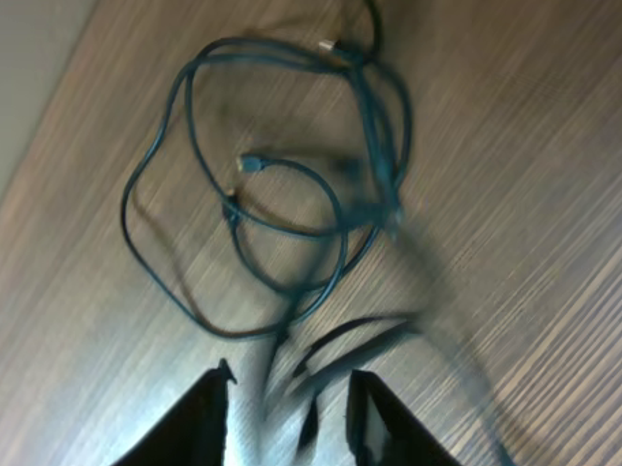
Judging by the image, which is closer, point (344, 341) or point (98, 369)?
point (344, 341)

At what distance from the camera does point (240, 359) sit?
384 mm

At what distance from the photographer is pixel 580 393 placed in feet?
0.992

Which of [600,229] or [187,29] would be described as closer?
[600,229]

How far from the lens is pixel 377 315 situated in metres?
0.346

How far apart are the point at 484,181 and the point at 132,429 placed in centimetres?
38.7

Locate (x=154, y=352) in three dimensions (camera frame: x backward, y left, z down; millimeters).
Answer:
(-413, 148, 113)

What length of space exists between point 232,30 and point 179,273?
0.736 ft

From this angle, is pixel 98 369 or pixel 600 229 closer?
pixel 600 229

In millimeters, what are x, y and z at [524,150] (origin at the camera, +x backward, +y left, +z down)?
(-314, -149, -58)

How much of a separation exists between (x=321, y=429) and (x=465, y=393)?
11.8 cm

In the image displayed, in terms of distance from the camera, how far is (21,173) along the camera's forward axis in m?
0.472

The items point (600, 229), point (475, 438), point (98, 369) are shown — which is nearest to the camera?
point (600, 229)

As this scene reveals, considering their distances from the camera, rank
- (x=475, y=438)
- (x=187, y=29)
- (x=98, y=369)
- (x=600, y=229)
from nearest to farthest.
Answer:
(x=600, y=229)
(x=475, y=438)
(x=187, y=29)
(x=98, y=369)

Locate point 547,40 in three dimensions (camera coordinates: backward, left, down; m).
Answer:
(-0.309, -0.164, -0.134)

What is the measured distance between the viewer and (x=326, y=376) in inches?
14.13

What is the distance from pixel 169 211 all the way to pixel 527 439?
34.0 centimetres

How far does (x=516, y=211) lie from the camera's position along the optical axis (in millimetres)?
316

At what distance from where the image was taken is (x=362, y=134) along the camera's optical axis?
351mm

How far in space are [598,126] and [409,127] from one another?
0.123 m

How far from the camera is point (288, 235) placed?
370mm

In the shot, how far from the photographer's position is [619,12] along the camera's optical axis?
296 millimetres

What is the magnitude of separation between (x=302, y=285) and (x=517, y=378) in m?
0.171
